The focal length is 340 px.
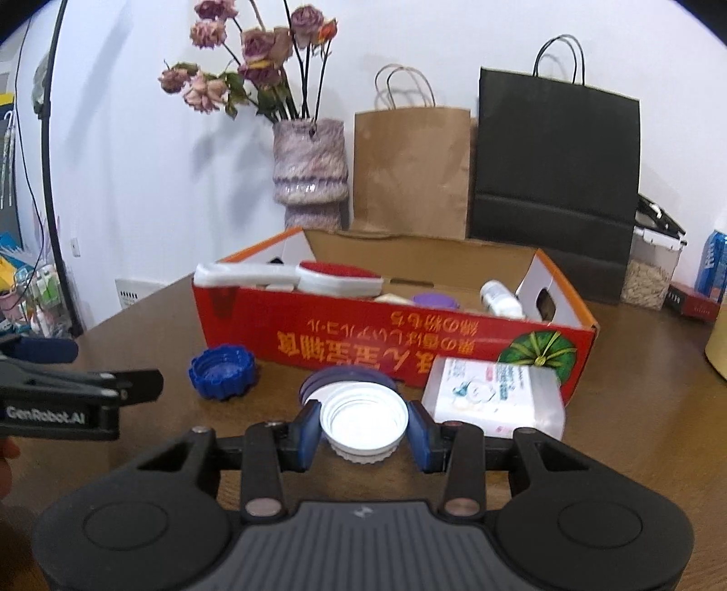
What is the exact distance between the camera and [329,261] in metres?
0.471

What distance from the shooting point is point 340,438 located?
0.125 m

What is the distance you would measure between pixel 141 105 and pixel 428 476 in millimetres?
1111

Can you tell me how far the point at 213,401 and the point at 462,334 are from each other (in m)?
0.189

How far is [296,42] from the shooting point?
349mm

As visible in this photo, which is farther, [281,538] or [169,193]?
[169,193]

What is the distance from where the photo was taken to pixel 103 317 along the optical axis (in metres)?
1.175

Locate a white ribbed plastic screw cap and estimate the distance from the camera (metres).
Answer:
(362, 421), 0.134 metres

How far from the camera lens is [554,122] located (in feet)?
1.148

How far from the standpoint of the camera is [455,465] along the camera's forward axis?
73 mm

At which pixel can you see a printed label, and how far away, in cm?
(493, 396), 17.8 cm

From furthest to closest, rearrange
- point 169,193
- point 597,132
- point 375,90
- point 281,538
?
point 169,193
point 375,90
point 597,132
point 281,538

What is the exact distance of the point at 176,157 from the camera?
0.703m

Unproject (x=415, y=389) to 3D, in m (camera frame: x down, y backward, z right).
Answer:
(0.046, -0.251, 0.038)

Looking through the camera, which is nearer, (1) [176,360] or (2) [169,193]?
(1) [176,360]

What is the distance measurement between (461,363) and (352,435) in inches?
4.33

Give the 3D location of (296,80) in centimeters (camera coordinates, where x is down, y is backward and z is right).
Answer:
(-49.1, -52.6, -13.4)

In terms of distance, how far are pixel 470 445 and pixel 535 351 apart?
6.14 inches

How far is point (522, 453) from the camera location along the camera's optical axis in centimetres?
7.5

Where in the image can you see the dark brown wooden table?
(168, 413)
